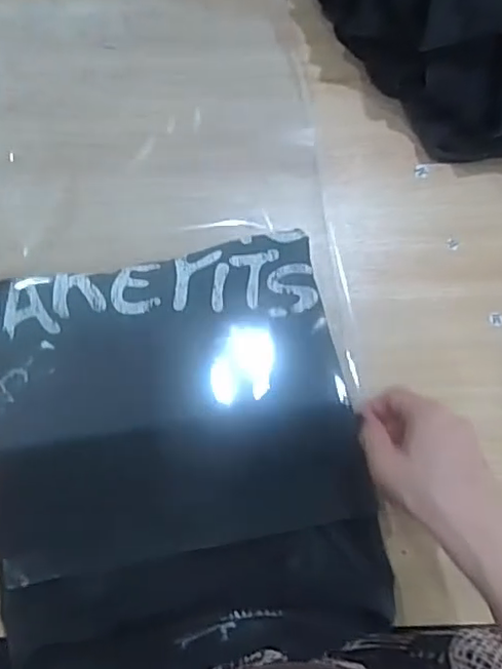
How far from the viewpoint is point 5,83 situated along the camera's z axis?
48.0cm

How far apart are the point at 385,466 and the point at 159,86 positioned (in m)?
0.35

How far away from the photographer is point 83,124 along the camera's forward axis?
48.6cm

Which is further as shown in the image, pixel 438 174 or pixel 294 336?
pixel 438 174

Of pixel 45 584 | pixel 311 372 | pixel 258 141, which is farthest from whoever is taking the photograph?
pixel 258 141

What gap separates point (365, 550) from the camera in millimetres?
447

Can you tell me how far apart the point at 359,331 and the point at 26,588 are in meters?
0.31

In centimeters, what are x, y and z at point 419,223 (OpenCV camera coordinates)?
(13.1, -9.0, 51.5)

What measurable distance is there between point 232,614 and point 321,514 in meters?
0.10

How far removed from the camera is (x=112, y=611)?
0.41m

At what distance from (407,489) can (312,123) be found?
0.29m

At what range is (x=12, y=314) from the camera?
43.5 cm

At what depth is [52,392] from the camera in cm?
42.7

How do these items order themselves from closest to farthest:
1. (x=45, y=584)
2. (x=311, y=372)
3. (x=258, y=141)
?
(x=45, y=584) → (x=311, y=372) → (x=258, y=141)

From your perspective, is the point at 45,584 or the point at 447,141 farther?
the point at 447,141

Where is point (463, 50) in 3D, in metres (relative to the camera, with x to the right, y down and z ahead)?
(0.146, -0.202, 0.457)

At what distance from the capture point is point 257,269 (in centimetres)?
46.6

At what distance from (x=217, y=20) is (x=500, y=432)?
1.328ft

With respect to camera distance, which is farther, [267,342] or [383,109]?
[383,109]

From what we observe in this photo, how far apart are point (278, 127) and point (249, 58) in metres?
0.07

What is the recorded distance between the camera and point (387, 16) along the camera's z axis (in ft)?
1.51

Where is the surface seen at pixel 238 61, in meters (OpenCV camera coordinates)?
(-0.013, -0.230, 0.511)

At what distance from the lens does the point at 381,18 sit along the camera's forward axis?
1.523 ft
